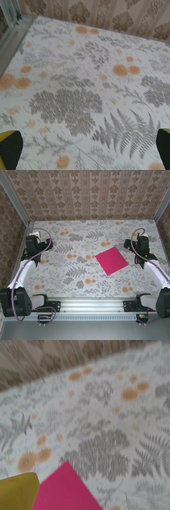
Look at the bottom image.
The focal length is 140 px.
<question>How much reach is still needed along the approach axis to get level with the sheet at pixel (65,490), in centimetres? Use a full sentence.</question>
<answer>To be level with the sheet at pixel (65,490), the gripper must still advance 11.3 centimetres.</answer>
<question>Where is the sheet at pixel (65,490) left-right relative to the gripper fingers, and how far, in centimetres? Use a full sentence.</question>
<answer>Relative to the jaws, the side-to-side position of the sheet at pixel (65,490) is 7.5 centimetres to the left.</answer>
